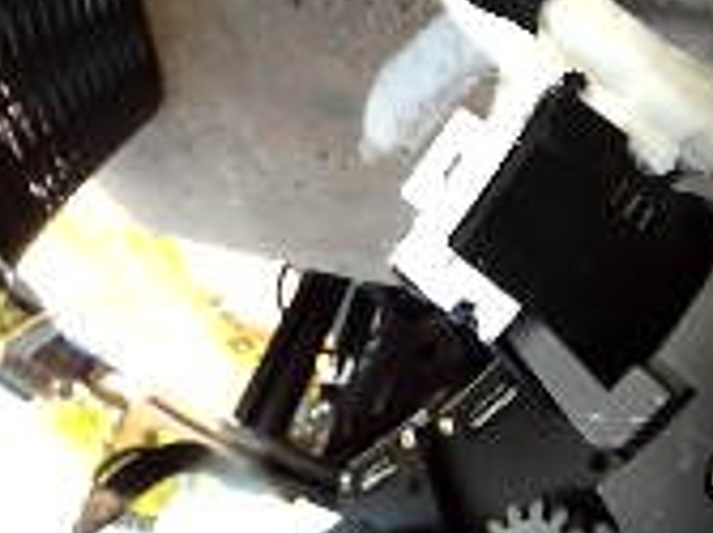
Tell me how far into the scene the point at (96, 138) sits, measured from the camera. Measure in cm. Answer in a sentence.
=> The distance from the camera to the point at (96, 138) is 13.1 centimeters.
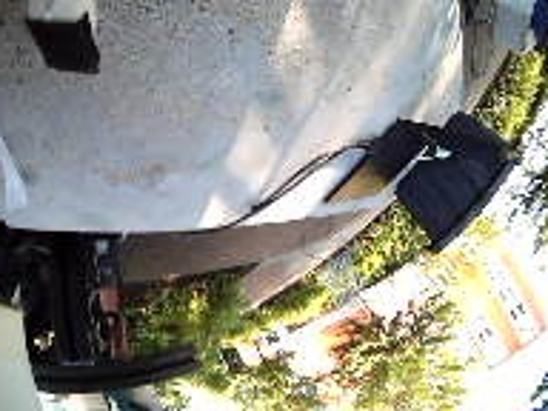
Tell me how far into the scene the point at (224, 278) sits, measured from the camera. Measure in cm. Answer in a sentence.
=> The distance from the camera to the point at (224, 278) is 227.8 centimeters.
